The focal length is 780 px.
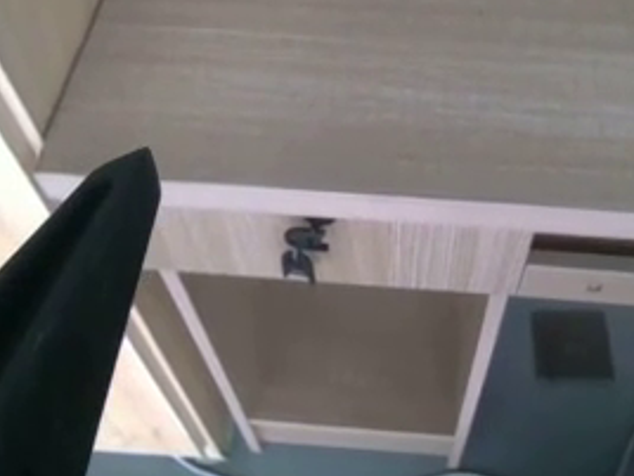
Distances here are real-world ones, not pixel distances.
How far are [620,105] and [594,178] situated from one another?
0.218 ft

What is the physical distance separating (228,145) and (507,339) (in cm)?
77.8

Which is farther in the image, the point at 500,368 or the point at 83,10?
the point at 500,368

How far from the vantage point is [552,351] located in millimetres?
1147

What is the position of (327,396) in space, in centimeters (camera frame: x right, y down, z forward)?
(1.7, 20.5, 102.2)

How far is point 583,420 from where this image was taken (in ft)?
3.585

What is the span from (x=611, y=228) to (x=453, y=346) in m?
0.599

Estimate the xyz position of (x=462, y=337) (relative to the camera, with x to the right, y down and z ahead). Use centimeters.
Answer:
(17.9, 12.2, 94.9)

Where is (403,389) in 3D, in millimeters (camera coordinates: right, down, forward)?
(115, 197, 1023)

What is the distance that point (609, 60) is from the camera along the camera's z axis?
0.521 metres

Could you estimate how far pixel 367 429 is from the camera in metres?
1.000

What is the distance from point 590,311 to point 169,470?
655 millimetres

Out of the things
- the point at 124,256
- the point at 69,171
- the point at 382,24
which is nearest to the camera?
the point at 124,256

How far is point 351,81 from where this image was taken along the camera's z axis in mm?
519

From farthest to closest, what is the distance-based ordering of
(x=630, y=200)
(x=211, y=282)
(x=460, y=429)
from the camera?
(x=460, y=429) > (x=211, y=282) > (x=630, y=200)

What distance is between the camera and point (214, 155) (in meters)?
0.494

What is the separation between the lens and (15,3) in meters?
0.467

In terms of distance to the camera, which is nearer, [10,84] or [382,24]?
[10,84]

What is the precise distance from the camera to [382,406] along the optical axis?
1.014m

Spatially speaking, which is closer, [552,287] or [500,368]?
[552,287]

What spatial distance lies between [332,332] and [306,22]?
584 millimetres

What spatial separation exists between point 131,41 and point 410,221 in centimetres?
23.4

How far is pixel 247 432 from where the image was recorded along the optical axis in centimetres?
103.6
